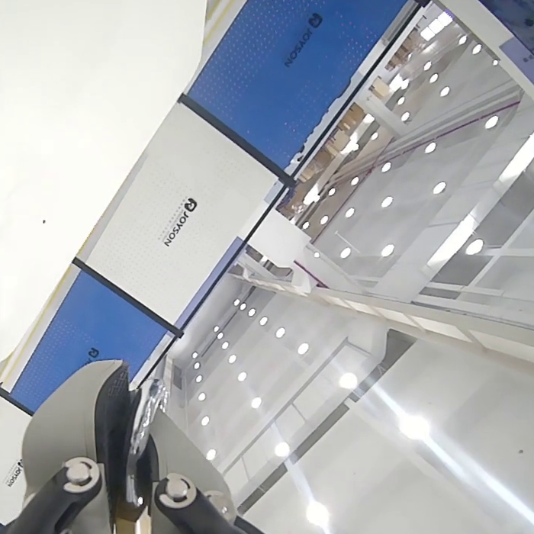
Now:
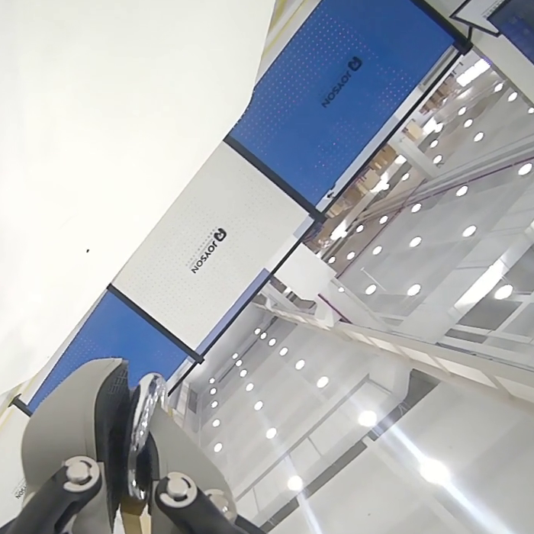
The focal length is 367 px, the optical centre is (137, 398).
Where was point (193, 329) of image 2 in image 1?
[171, 304]
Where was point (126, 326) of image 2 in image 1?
[102, 305]
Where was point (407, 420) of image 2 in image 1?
[387, 380]
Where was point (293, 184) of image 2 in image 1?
[261, 149]
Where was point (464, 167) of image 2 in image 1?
[431, 123]
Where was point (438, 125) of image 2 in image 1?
[404, 81]
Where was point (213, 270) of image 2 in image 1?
[186, 242]
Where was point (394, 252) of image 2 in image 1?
[366, 214]
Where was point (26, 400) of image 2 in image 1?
[8, 387]
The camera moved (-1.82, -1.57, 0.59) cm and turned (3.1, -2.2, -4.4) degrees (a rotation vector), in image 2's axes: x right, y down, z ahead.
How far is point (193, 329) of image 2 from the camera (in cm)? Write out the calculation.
Match in image 1: (171, 304)
Lens distortion: small
Corrected for the turn = (171, 304) rotated by (-3.1, 2.2, 4.4) degrees = (191, 328)
Disparity in x = 191 - 193 = -2 px, too small to triangulate
Depth by eye ~ 323.4 cm
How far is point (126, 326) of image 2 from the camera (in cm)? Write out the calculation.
Match in image 1: (102, 305)
Lens distortion: small
Corrected for the turn = (102, 305) rotated by (-3.1, 2.2, 4.4) degrees = (123, 324)
Disparity in x = 123 - 126 = -3 px, too small to triangulate
Depth by eye ~ 336.0 cm
